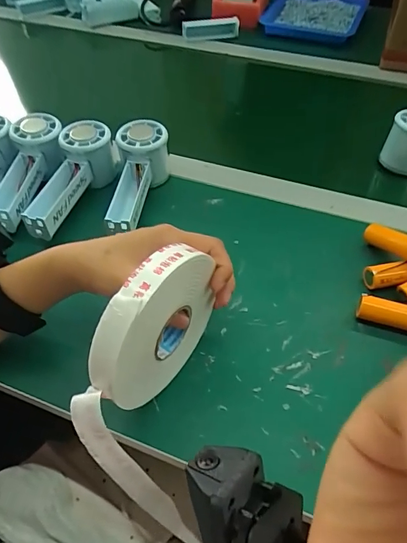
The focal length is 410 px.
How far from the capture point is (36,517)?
1.315ft

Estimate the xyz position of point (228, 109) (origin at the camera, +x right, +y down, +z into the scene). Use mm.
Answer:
(55, -355, 908)

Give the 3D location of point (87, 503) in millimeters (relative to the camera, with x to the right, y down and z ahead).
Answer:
(-118, 236, 420)

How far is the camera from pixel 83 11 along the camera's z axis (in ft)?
2.64

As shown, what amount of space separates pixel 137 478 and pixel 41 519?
0.18 m

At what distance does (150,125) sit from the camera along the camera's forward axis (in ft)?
1.53

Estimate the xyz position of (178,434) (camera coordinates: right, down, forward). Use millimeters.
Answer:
(-19, 123, 311)

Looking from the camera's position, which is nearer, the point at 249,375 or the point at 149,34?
the point at 249,375

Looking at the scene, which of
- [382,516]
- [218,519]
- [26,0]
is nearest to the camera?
[382,516]

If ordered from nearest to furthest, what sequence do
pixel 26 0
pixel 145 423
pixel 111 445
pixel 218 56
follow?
pixel 111 445 < pixel 145 423 < pixel 218 56 < pixel 26 0

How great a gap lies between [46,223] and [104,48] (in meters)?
0.62

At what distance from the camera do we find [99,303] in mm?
374

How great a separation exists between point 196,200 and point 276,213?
9.4 centimetres

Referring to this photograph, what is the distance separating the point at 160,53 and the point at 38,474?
30.14 inches

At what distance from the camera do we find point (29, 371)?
35.6 cm

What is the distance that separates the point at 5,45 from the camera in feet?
3.82

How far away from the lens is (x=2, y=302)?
31.5cm

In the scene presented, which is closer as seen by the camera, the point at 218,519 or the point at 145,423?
the point at 218,519

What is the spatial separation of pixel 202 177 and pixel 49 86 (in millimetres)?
800

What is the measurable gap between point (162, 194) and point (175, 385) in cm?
25.0

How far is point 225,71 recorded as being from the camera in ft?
2.60

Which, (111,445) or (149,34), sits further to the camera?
(149,34)

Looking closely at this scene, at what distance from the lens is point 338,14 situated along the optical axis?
831mm
